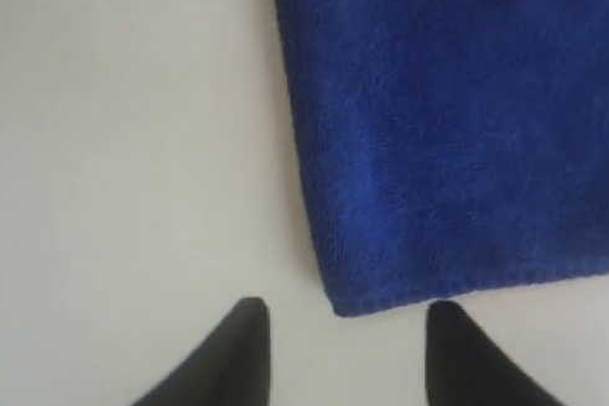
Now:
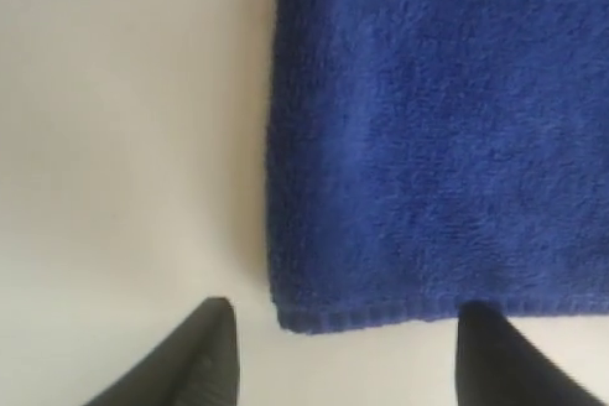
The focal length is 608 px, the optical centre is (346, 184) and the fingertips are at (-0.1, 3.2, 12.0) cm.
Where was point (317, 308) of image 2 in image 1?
[353, 298]
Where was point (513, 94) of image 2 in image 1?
[476, 119]
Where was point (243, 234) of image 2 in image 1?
[300, 245]
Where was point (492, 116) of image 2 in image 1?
[463, 139]
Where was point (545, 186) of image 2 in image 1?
[522, 181]
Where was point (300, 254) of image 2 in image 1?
[334, 262]
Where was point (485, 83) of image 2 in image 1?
[452, 116]
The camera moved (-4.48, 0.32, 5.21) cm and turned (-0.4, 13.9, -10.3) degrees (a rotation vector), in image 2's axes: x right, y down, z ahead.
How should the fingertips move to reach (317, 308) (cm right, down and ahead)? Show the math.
Same point in image 1: (353, 298)
Lens distortion: small
With the camera's turn undone = (353, 298) rotated by (0.4, -13.9, 10.3) degrees = (183, 283)
Shift in x = 183 − 317 = -134 px
Pixels from centre = 183 − 346 = -163 px
Depth = (focal length × move right − pixels from centre × move ahead) ÷ shift = (608 × (-4.48) − (-163) × 5.21) ÷ (-134) = (-2723.84 − (-849.23)) ÷ (-134) = -1874.61 ÷ (-134) = 14.0 cm
Right of the camera = (x − centre x) × depth ÷ focal length = (317 − 346) × 14.0 ÷ 608 = -0.7 cm
Down from the camera = (y − centre y) × depth ÷ focal length = (308 − 184) × 14.0 ÷ 608 = 2.9 cm
Offset = (right, down, depth) − fingertips = (-0.7, 2.9, 14.0) − (-0.1, 3.2, 12.0) = (-0.6, -0.3, 2.0) cm
Between the fingers? no
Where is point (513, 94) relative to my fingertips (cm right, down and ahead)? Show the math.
Same point in image 1: (476, 119)
Lens distortion: small
With the camera's turn undone = (476, 119) rotated by (0.4, -13.9, 10.3) degrees = (337, 127)
Shift in x = 337 − 513 = -176 px
Pixels from centre = 337 − 346 = -9 px
Depth = (focal length × move right − pixels from centre × move ahead) ÷ shift = (608 × (-4.48) − (-9) × 5.21) ÷ (-176) = (-2723.84 − (-46.89)) ÷ (-176) = -2676.95 ÷ (-176) = 15.2 cm
Right of the camera = (x − centre x) × depth ÷ focal length = (513 − 346) × 15.2 ÷ 608 = 4.2 cm
Down from the camera = (y − centre y) × depth ÷ focal length = (94 − 184) × 15.2 ÷ 608 = -2.2 cm
Offset = (right, down, depth) − fingertips = (4.2, -2.2, 15.2) − (-0.1, 3.2, 12.0) = (4.3, -5.4, 3.2) cm
Between the fingers? no
